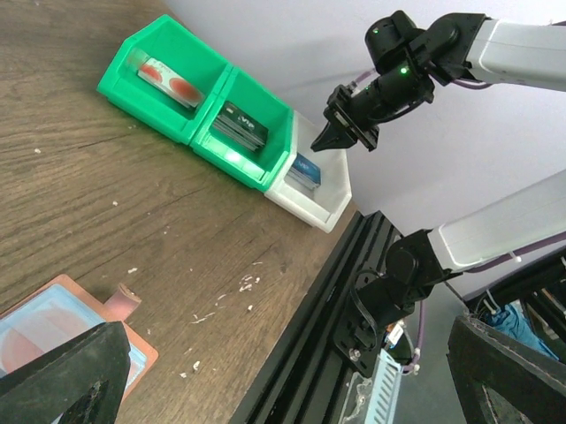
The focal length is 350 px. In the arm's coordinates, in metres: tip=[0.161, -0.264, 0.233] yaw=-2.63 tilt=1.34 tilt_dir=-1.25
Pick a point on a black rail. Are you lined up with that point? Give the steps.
Black rail: pixel (327, 336)
Where the gripper would land if lowered straight down: below the image
Offset right in the image ≈ 0.228 m
Offset up in the image ≈ 0.170 m
Image right, in the arm's axes = (cos(yaw), sin(yaw)) = (cos(-2.63), sin(-2.63)) = (-0.872, -0.490)
Image up, in the arm's axes = (-sin(yaw), cos(yaw)) = (0.490, -0.872)
Move = offset right × image right + offset up × image up = 0.228 × (-0.872, -0.490) + 0.170 × (0.490, -0.872) = (-0.116, -0.260) m
Goal = tip + move = (0.161, -0.264) + (-0.116, -0.260) = (0.045, -0.524) m
Distance to move = √((-0.116)² + (-0.260)²) = 0.285 m
Lined up (within 0.02 m)? 0.285 ≥ 0.02, so no
